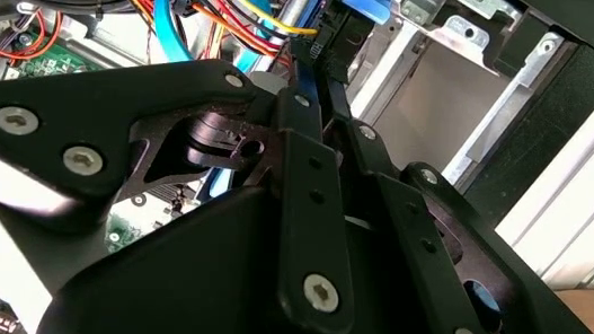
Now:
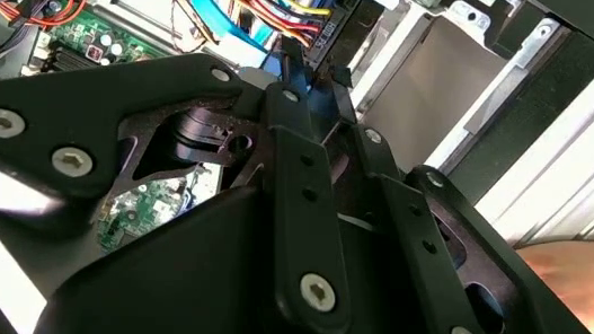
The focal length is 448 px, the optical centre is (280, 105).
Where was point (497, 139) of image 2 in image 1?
[504, 166]
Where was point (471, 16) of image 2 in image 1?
[468, 32]
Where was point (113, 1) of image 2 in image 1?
[88, 36]
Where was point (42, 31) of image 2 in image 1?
[10, 66]
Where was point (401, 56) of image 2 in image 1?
[390, 92]
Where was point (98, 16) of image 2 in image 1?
[71, 51]
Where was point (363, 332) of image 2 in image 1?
on the gripper
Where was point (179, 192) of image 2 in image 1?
hidden
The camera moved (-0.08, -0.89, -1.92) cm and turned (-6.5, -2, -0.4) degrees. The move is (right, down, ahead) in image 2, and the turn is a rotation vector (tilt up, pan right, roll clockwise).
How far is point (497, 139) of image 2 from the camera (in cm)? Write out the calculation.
Match in image 1: (504, 166)
Lens distortion: small
Without the rotation = (504, 166) rotated by (6.5, 2, 0.4) degrees = (521, 117)
Parallax in x = 521 - 497 = 24 px
Pixels from centre = 521 - 280 = 241 px
Depth = (focal length * move right - pixels from centre * move ahead) / parallax = (448 * (-0.08) - 241 * (-1.92)) / 24 = (-35.84 - (-462.72)) / 24 = 426.88 / 24 = 17.8 cm
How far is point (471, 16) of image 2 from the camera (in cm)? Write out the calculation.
Match in image 1: (468, 32)
Lens distortion: small
Without the rotation = (468, 32) rotated by (6.5, 2, 0.4) degrees = (493, -22)
Parallax in y = -22 - 16 = -38 px
Pixels from centre = -22 - 105 = -127 px
Depth = (focal length * move down - pixels from centre * move ahead) / parallax = (448 * (-0.89) - (-127) * (-1.92)) / (-38) = (-398.72 - 243.84) / (-38) = -642.56 / (-38) = 16.9 cm
